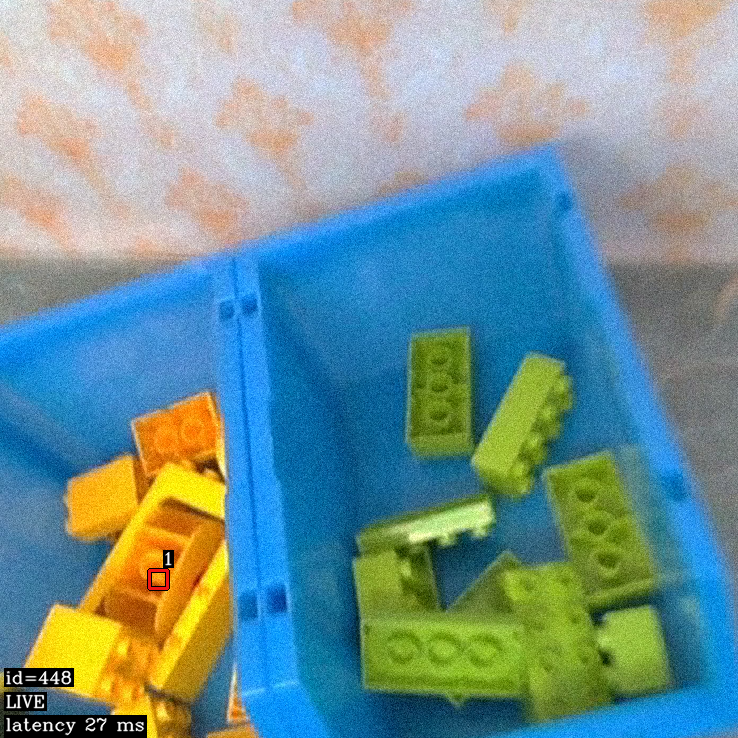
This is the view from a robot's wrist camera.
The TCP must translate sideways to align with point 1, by 12 centimetres left.
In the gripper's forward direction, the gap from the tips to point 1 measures 24 centimetres.
